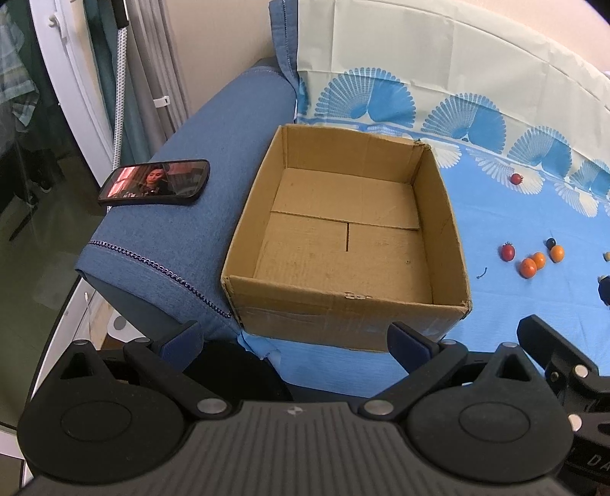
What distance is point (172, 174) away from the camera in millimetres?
341

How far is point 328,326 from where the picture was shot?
33.3 centimetres

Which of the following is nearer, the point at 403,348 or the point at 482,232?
the point at 403,348

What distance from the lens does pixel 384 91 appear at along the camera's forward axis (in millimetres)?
627

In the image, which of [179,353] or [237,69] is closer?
[179,353]

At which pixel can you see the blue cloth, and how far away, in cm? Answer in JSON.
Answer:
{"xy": [495, 213], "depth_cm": 52.7}

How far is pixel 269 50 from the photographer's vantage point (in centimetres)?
76.4

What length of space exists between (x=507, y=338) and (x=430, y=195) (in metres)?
0.282

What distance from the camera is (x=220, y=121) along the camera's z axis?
0.463 m

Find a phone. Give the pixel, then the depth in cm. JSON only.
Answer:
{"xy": [154, 187], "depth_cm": 32.6}

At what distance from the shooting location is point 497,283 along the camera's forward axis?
1.399 feet

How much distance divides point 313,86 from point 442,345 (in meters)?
0.729

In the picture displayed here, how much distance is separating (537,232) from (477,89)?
0.403m

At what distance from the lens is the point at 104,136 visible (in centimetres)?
80.7

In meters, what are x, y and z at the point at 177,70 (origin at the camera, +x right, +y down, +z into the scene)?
(-0.440, -0.679, 0.813)

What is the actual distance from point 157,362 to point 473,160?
815mm

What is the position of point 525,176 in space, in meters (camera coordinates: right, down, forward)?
(0.664, -0.227, 0.602)

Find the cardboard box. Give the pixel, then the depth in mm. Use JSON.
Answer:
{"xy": [345, 244], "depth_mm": 454}

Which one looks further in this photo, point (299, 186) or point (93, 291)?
point (93, 291)

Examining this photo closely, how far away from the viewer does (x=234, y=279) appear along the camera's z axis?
29.1cm
